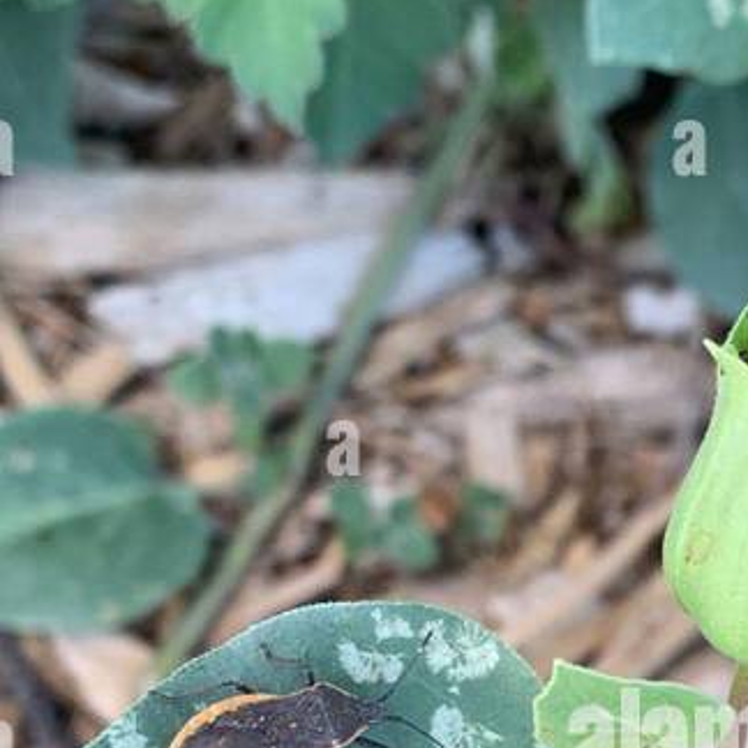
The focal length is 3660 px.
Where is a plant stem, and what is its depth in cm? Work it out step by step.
Location: (331, 375)
Edges: (165, 670), (485, 79)
Size in pixels = √((485 − 165)² + (670 − 79)²) = 672 px
Actual size ≈ 7.8 cm
Distance from the camera = focal length × actual size / size in pixels = 3660 × 7.8 / 672 = 42.5 cm
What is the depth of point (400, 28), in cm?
39.5
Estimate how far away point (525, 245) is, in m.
0.440
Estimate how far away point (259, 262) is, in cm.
43.2
